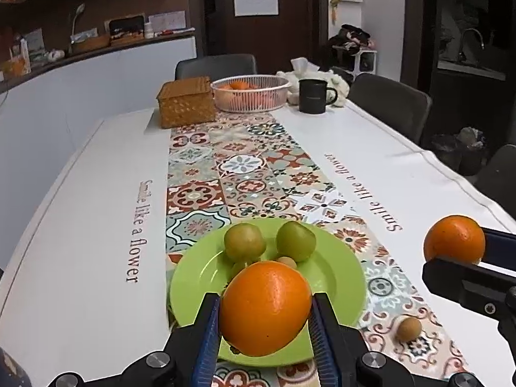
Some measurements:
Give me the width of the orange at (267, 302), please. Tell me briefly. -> Probably around 30 mm.
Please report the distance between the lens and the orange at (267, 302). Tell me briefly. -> Roughly 102 mm.
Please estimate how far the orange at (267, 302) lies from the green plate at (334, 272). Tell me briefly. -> About 272 mm.
